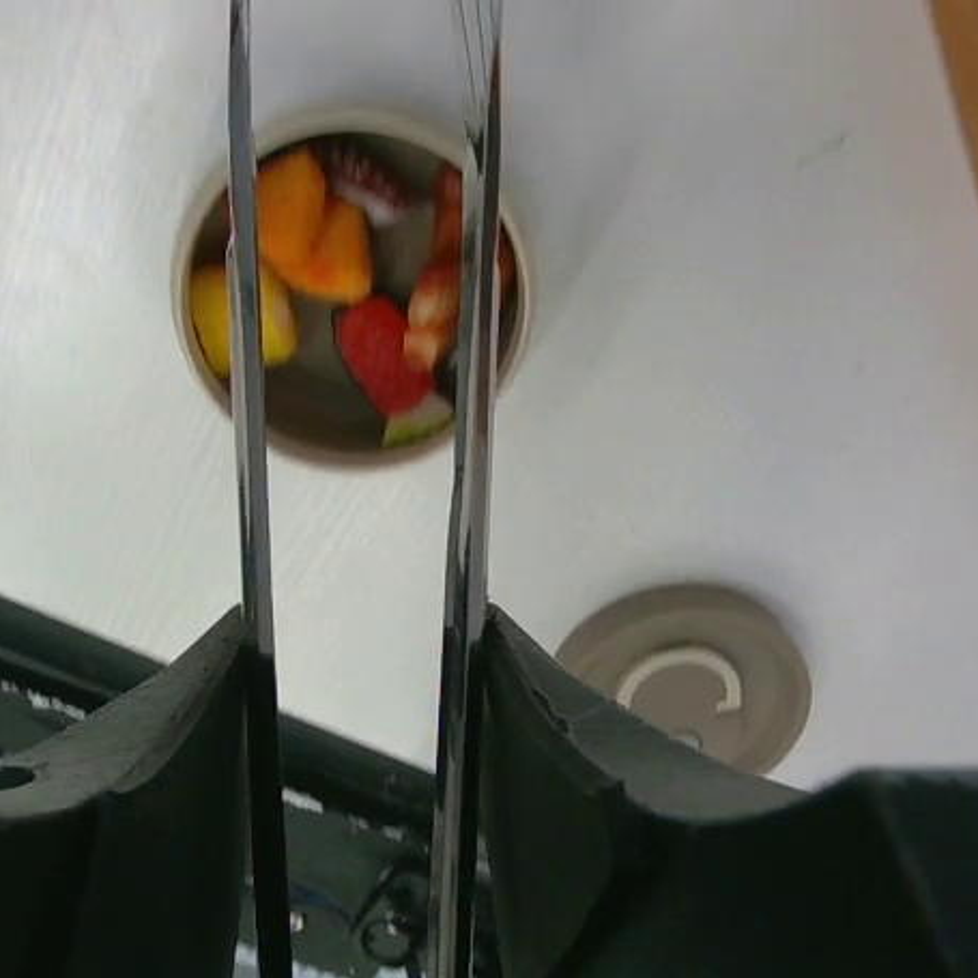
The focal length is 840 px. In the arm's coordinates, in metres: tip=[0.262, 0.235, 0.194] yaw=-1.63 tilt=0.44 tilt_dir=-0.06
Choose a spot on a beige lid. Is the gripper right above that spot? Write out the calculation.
Beige lid: pixel (693, 656)
Spot straight below the gripper: (368, 369)
Gap right in the picture ≈ 0.139 m
Gap up in the picture ≈ -0.129 m
Picture right, in the arm's axes = (cos(yaw), sin(yaw)) = (cos(-1.63), sin(-1.63)) = (-0.059, -0.998)
Picture up, in the arm's axes = (-sin(yaw), cos(yaw)) = (0.998, -0.059)
Move = gap right × picture right + gap up × picture up = 0.139 × (-0.059, -0.998) + (-0.129) × (0.998, -0.059) = (-0.137, -0.131) m
Target = tip + move = (0.262, 0.235) + (-0.137, -0.131) = (0.125, 0.104) m
Distance to move = √((-0.137)² + (-0.131)²) = 0.190 m
Lined up (within 0.02 m)? 0.190 ≥ 0.02, so no
